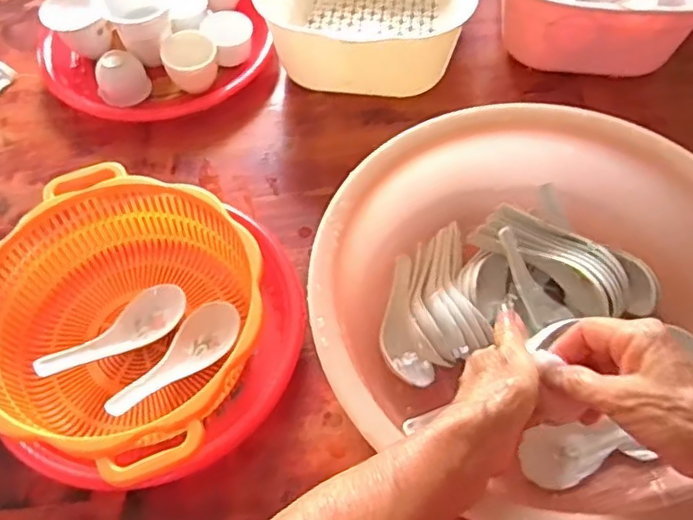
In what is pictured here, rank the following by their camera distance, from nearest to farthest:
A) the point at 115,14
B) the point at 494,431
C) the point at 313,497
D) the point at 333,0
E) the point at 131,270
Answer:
the point at 313,497, the point at 494,431, the point at 131,270, the point at 115,14, the point at 333,0

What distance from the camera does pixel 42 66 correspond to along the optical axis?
67.3cm

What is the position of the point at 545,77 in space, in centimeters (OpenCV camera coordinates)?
(21.2, -19.5, 67.0)

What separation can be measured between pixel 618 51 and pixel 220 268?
1.478 feet

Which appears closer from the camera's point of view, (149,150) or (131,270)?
(131,270)

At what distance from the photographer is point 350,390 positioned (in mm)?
394

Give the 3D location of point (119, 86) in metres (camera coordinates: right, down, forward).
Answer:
(-0.240, -0.183, 0.654)

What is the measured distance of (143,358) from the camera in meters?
0.51

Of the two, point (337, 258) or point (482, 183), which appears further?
point (482, 183)

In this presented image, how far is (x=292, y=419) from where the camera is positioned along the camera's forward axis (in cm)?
49.2

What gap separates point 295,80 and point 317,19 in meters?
0.11

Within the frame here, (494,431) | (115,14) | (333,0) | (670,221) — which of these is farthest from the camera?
(333,0)

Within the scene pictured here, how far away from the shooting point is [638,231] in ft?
1.71

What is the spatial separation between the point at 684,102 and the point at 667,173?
0.780 feet

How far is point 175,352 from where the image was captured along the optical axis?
20.14 inches

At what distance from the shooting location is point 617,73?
660 mm

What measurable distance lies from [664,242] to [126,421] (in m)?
0.45

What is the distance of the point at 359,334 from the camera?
47.6 cm

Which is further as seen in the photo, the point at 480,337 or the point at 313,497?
the point at 480,337

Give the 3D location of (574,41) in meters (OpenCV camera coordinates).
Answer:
(0.229, -0.220, 0.633)

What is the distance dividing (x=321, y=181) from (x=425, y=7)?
0.916ft

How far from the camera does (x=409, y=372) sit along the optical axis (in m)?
0.47

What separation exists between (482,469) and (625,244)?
27.7 cm
